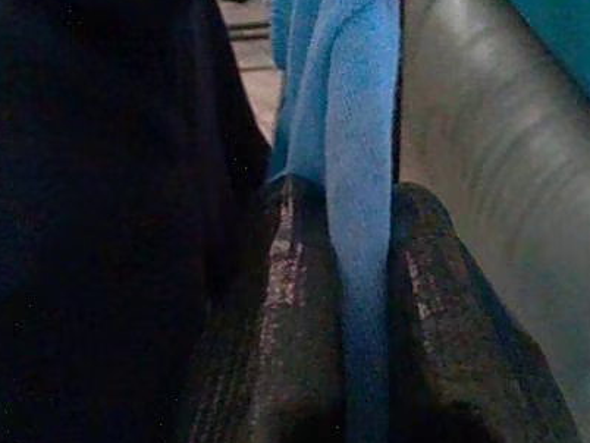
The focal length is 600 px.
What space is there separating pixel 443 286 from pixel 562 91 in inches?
21.33

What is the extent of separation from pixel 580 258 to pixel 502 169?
131 millimetres

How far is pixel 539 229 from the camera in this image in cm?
52.9

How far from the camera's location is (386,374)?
68 millimetres

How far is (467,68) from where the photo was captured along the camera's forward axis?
0.66m

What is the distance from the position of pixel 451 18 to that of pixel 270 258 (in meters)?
0.72

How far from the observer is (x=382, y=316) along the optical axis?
0.07m

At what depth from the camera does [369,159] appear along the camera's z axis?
0.07 meters

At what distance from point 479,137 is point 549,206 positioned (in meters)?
0.14

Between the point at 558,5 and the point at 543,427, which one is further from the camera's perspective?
the point at 558,5

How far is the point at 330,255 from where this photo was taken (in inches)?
2.74

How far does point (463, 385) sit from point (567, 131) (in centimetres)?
52.1

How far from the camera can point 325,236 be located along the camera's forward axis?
0.07 m

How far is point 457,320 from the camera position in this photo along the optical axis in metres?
0.06

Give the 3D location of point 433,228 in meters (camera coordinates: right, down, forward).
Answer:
(0.017, 0.001, 0.072)

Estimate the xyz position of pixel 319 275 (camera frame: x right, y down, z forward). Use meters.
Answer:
(0.003, 0.006, 0.066)

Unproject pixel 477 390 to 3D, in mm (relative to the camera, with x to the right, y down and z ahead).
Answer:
(17, 16, 57)

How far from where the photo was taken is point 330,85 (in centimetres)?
7.5

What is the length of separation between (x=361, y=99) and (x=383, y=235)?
1.7 centimetres

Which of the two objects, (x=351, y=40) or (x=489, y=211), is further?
(x=489, y=211)

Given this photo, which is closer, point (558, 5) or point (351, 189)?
point (351, 189)
